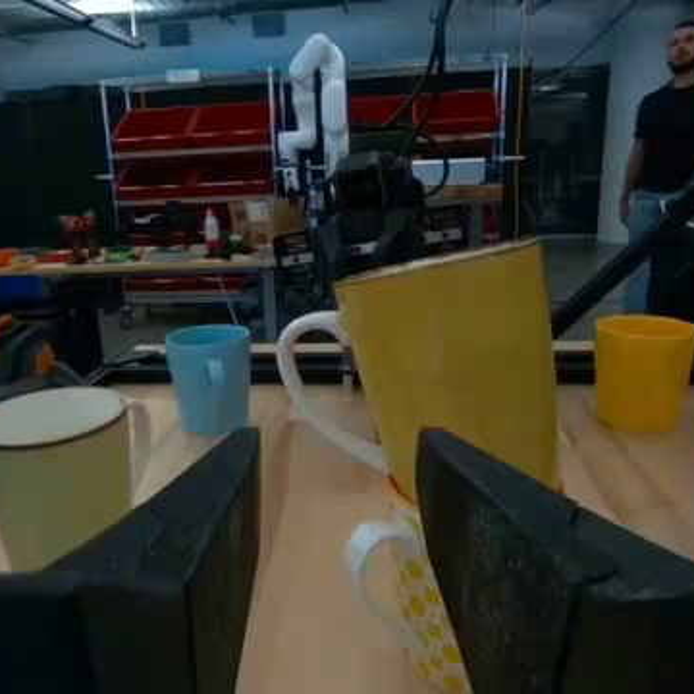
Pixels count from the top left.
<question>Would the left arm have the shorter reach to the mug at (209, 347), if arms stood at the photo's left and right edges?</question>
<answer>yes</answer>
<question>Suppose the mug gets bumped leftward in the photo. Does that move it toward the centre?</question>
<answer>no</answer>
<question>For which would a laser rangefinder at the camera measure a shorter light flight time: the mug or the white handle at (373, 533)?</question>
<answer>the white handle</answer>
